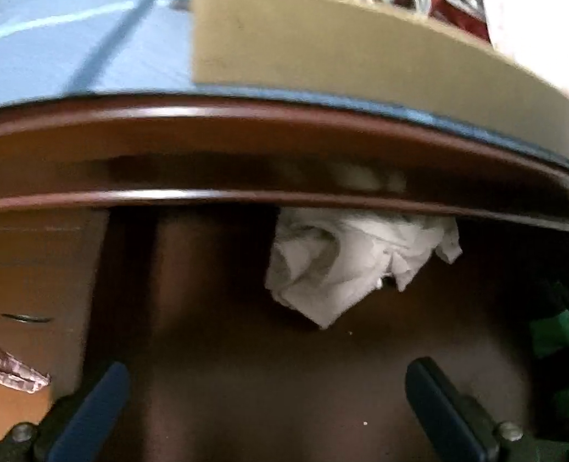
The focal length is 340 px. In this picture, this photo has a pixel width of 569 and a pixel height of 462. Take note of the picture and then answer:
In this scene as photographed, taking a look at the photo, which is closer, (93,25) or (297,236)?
(93,25)

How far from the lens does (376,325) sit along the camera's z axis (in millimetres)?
189

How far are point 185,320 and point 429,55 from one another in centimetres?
16.2

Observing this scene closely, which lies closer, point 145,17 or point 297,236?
point 145,17

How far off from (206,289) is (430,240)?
136 millimetres

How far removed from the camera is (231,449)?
136 millimetres

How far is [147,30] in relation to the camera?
0.10 metres

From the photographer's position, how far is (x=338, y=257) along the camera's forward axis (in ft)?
0.50

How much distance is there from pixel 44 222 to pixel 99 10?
120mm

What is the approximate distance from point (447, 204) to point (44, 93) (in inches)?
5.85

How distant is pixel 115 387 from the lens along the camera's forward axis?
0.08 m

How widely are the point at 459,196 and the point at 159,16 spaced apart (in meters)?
0.14

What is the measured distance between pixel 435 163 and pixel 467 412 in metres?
0.07

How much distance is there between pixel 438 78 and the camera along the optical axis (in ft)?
0.24

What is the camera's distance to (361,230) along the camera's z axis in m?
0.16

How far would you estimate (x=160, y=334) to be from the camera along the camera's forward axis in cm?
16.3

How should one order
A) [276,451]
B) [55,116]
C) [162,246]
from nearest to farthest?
1. [55,116]
2. [276,451]
3. [162,246]

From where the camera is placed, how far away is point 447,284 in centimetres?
21.7

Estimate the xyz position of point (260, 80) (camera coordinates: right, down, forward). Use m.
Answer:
(-0.005, -0.036, 0.074)

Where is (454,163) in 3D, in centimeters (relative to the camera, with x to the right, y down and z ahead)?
(5.5, -2.3, 9.8)

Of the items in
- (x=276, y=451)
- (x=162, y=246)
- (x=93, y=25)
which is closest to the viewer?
(x=93, y=25)

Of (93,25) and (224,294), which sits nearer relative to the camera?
(93,25)

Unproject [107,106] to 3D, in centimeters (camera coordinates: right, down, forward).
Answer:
(-4.3, -3.2, 7.1)
